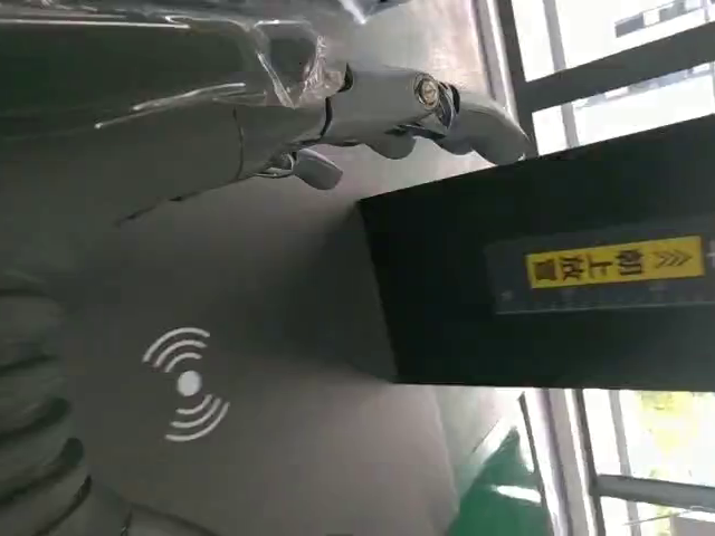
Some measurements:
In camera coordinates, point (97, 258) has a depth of 21.2cm.
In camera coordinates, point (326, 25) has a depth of 38.8cm.
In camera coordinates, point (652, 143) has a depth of 23.4cm.
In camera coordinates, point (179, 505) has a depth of 22.9cm.
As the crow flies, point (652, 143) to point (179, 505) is 29.4cm.
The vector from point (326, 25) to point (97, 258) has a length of 27.3cm.
